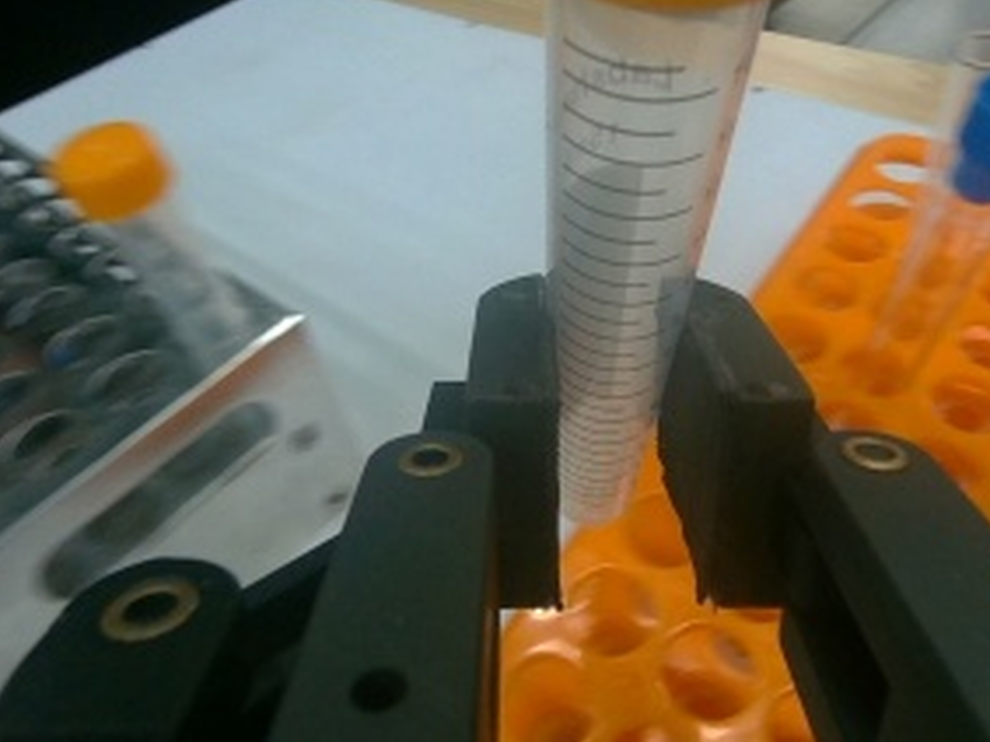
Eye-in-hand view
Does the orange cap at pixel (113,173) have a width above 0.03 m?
No.
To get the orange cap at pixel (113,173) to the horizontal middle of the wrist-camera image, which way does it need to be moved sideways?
Right.
